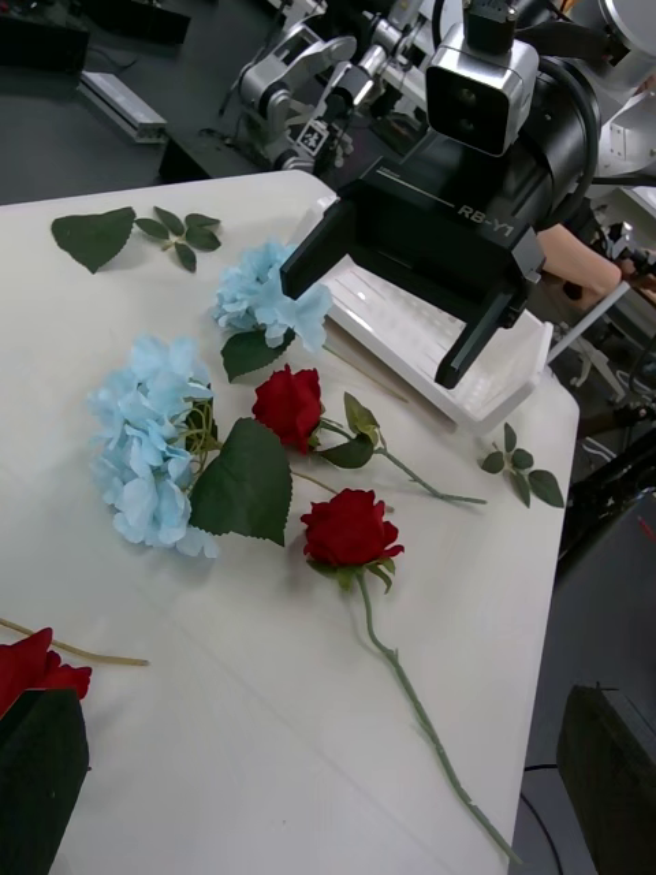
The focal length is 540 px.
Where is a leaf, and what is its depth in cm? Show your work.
Location: (89, 241)
Endpoints: (60, 247), (128, 237)
Span in the image = sqrt((128 - 60)^2 + (247 - 237)^2) = 69 px
Actual span: about 7.0 cm
Distance = focal length * actual span / span in the image = 540 * 7.0 / 69 = 54.8 cm
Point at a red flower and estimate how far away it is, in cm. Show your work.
Location: (287, 405)
Endpoints: (255, 402), (320, 413)
Span in the image = sqrt((320 - 255)^2 + (413 - 402)^2) = 66 px
Actual span: about 6.3 cm
Distance = focal length * actual span / span in the image = 540 * 6.3 / 66 = 51.5 cm
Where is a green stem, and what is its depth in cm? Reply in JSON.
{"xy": [392, 658], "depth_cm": 44.7}
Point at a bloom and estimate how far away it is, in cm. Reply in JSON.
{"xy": [28, 663], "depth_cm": 26.2}
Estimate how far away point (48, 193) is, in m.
1.907
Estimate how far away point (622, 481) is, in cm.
105.2
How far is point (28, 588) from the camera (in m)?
0.340
